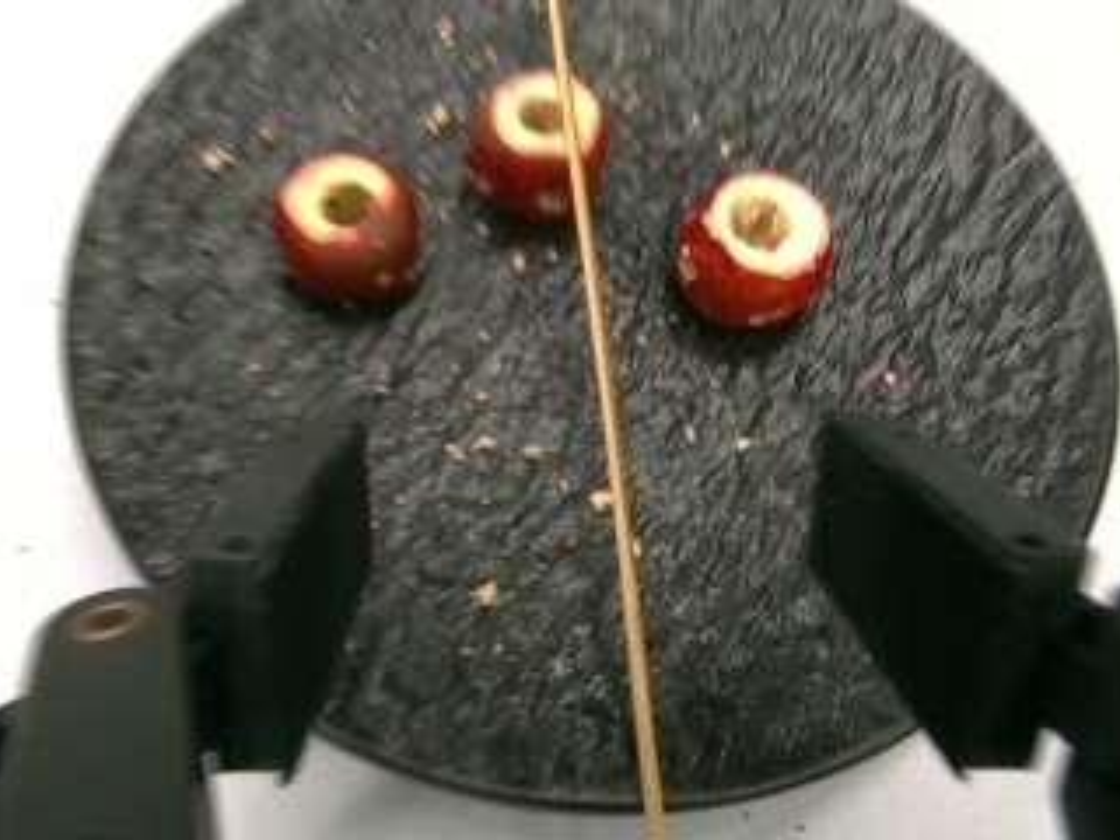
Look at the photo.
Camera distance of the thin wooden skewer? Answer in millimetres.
123

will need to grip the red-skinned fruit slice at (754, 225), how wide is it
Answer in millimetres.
30

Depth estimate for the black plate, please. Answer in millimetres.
157

